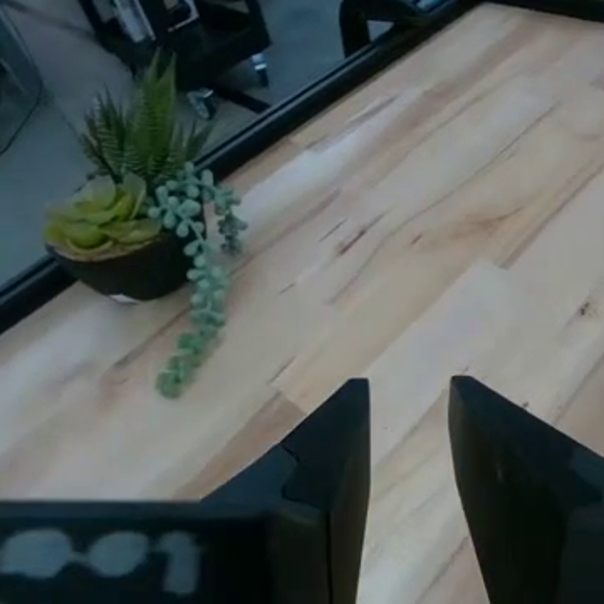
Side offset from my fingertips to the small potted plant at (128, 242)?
My estimate is 15.0 centimetres to the left.

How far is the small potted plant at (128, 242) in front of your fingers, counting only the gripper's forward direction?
Roughly 21.7 centimetres.

